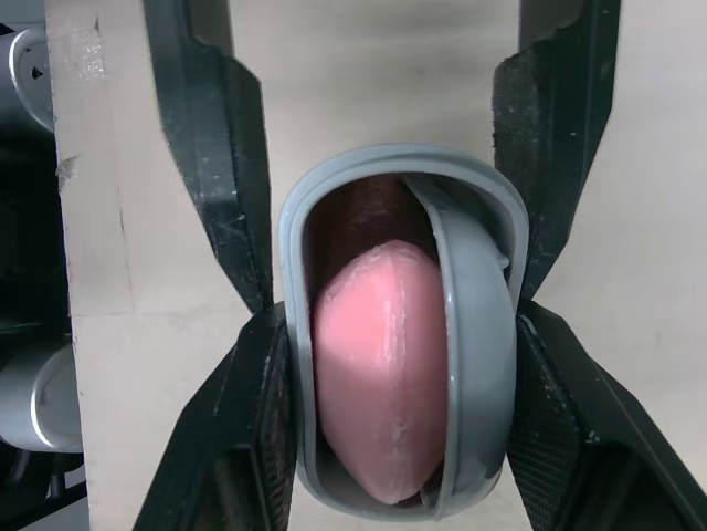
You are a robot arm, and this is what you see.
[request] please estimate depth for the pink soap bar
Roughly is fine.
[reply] Around 62 millimeters
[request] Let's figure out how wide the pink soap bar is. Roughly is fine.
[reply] Around 21 millimeters
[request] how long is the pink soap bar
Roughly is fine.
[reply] Around 40 millimeters
